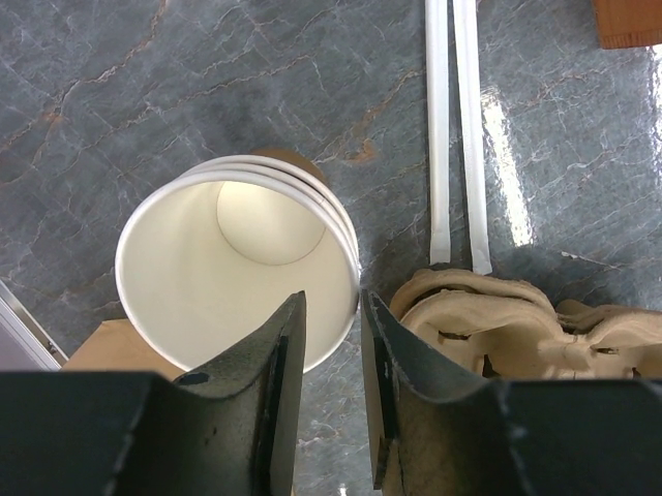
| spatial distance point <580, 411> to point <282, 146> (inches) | 9.0 |
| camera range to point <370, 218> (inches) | 10.3 |
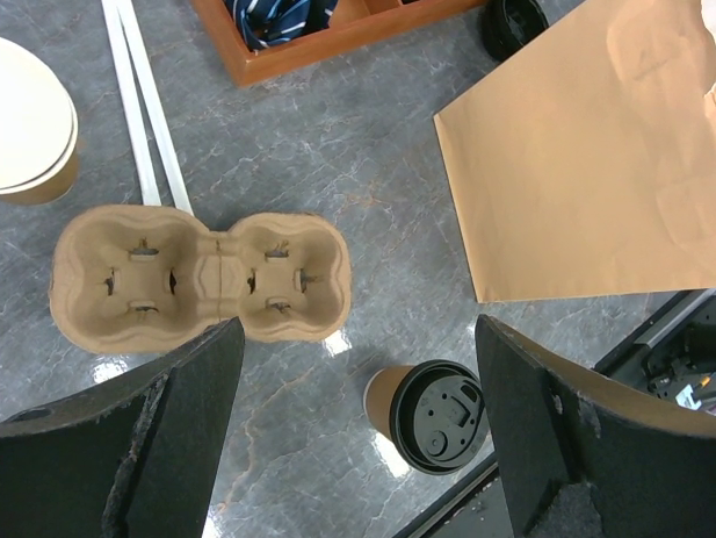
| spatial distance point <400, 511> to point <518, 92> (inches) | 15.7 |
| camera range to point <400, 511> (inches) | 17.2 |
